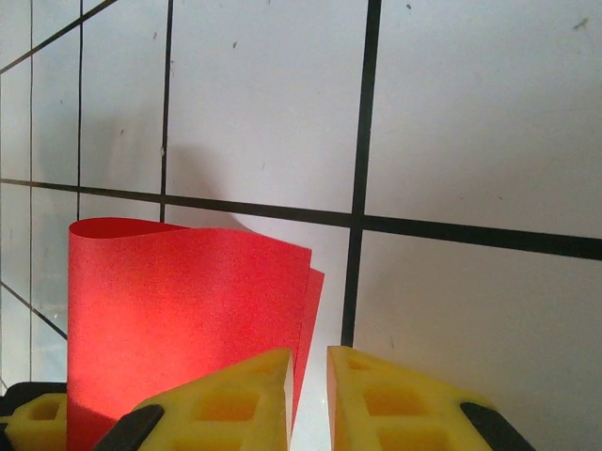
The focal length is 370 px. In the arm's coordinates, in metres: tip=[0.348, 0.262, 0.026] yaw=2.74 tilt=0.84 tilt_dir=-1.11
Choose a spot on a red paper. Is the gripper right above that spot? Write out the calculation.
Red paper: pixel (172, 303)
Where the gripper would land: (342, 353)
Error right in the picture ≈ -0.048 m
Error up in the picture ≈ 0.013 m
Picture right, in the arm's axes = (cos(yaw), sin(yaw)) = (cos(2.74), sin(2.74)) = (-0.920, 0.391)
Picture up, in the arm's axes = (-sin(yaw), cos(yaw)) = (-0.391, -0.920)
Move = error right × picture right + error up × picture up = -0.048 × (-0.920, 0.391) + 0.013 × (-0.391, -0.920) = (0.039, -0.031) m
Target = tip + move = (0.348, 0.262) + (0.039, -0.031) = (0.387, 0.231) m
Distance to move = √(0.039² + (-0.031)²) = 0.050 m
Lined up (within 0.02 m)? 0.050 ≥ 0.02, so no
